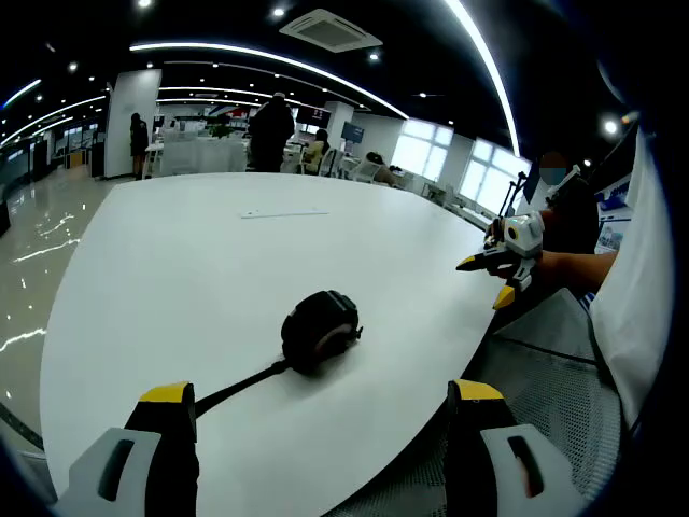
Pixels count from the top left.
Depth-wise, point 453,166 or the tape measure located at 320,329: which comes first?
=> The tape measure located at 320,329.
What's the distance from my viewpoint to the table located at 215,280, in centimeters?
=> 33.1 centimeters.
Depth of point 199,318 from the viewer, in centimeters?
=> 26.2 centimeters.
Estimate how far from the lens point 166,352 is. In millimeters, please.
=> 203 millimeters.
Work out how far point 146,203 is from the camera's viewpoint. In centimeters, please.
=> 50.3 centimeters.
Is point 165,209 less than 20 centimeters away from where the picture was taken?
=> No.
